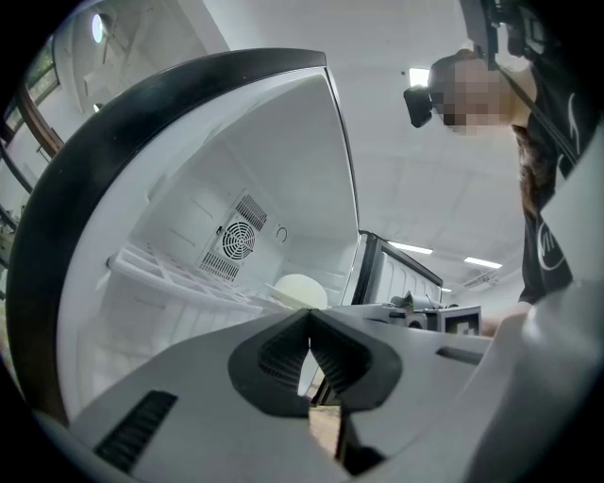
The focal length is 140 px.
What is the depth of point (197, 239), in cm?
21.9
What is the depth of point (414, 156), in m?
1.902
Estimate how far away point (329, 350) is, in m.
0.080
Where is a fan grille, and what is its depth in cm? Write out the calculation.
Pixel: (236, 241)
Opposite edges: (236, 260), (241, 221)
Size in pixels = sqrt((241 - 236)^2 + (260 - 221)^2) = 39 px
Real size: about 8.3 cm
Depth = focal length * real size / size in pixels = 140 * 8.3 / 39 = 29.8 cm
